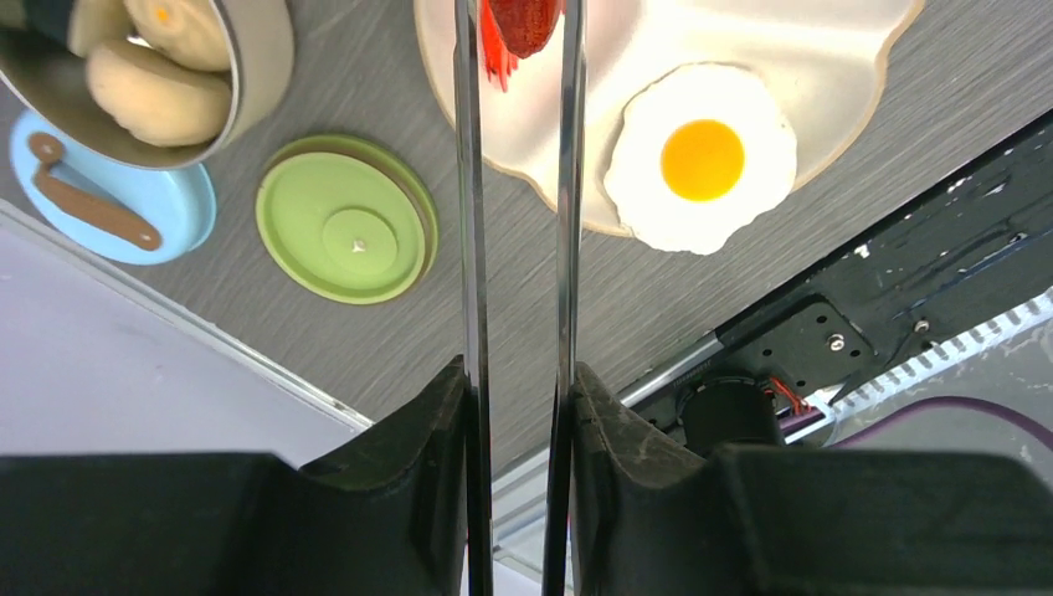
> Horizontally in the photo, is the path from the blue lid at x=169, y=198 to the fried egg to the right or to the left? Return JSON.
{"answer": "right"}
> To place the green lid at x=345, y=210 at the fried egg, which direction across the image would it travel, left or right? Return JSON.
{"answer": "right"}
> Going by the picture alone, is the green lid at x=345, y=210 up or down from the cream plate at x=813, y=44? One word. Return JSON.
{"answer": "down"}
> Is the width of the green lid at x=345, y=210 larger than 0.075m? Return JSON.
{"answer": true}
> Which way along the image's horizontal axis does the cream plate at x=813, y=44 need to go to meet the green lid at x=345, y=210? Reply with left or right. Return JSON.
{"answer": "left"}
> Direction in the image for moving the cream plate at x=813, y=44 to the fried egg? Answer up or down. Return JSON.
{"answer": "down"}
